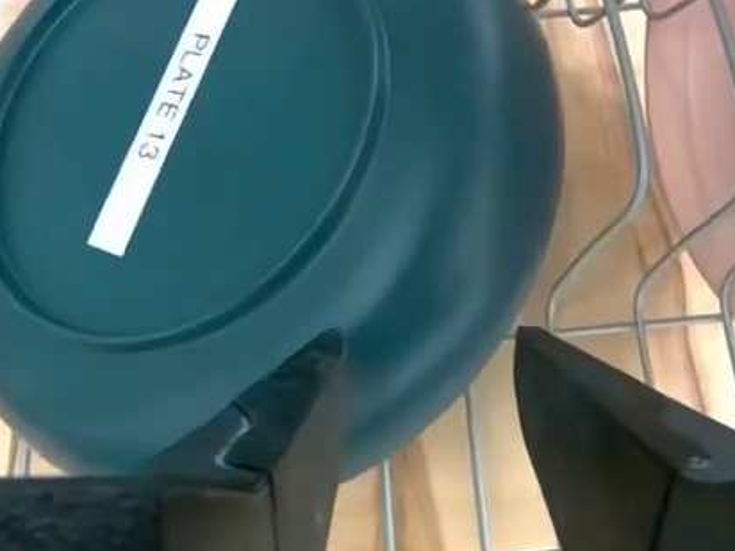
the surface at (270, 500) or the surface at (307, 141) in front: The surface at (270, 500)
the surface at (393, 188) camera distance: 11.5 centimetres
the surface at (277, 230) vs the surface at (671, 220) farther: The surface at (671, 220)
the surface at (270, 500) distance from the surface at (307, 141): 8.3 centimetres
real distance the surface at (81, 459) to the surface at (277, 230): 6.8 centimetres
depth to the surface at (222, 314): 12.5 centimetres
sensor-to-surface at (81, 459) distance: 13.2 centimetres
Euclidean distance the surface at (222, 314) to the surface at (671, 220): 15.8 centimetres
